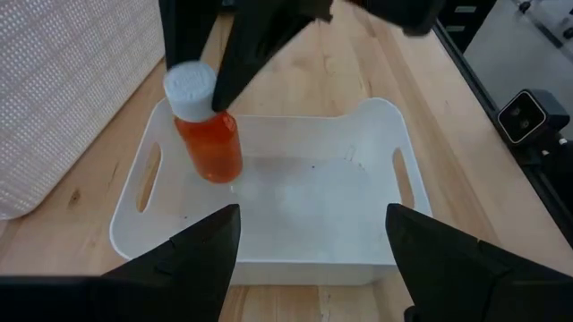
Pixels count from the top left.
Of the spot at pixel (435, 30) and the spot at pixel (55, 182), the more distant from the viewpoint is the spot at pixel (435, 30).
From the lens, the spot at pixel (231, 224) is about 9.1 cm away.
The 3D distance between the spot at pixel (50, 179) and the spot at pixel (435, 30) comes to 53.5 cm.
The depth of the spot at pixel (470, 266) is 6.3 cm.
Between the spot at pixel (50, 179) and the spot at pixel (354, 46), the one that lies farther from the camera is the spot at pixel (354, 46).
